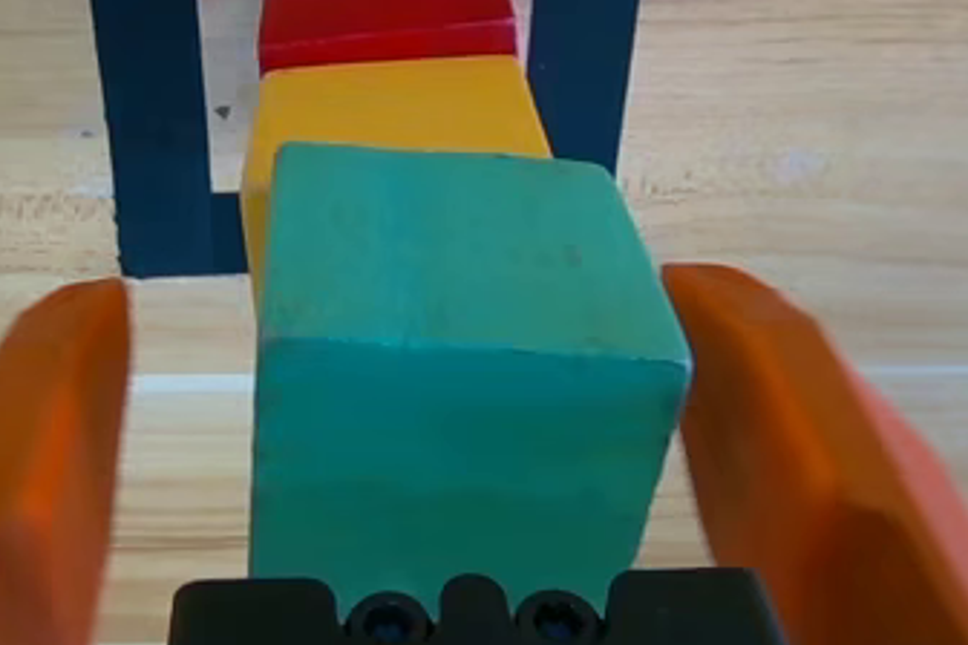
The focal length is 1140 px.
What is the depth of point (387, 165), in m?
0.130
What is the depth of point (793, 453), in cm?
10.6
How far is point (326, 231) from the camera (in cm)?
12.0
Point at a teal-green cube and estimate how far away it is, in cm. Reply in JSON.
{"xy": [473, 346], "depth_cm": 10.5}
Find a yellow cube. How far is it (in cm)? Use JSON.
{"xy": [427, 102], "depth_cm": 15.8}
